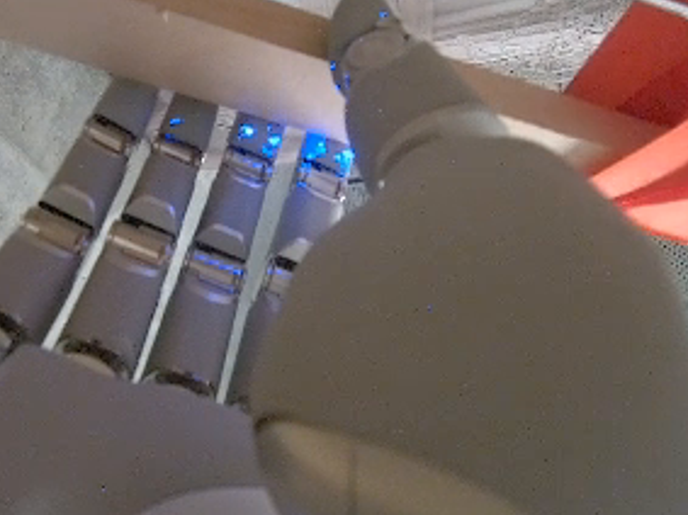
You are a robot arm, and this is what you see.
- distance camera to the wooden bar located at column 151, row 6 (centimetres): 12
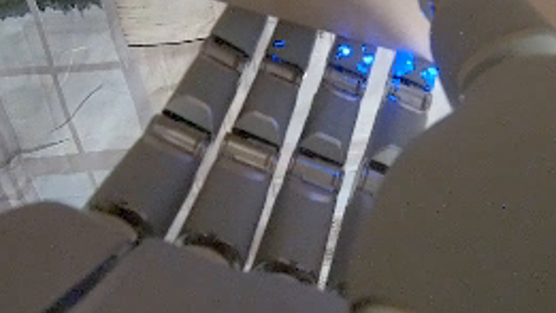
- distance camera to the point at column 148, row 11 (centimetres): 59
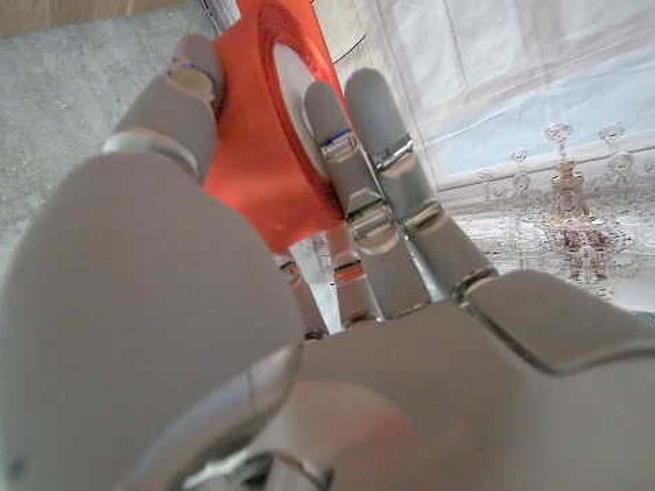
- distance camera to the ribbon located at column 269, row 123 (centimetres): 10
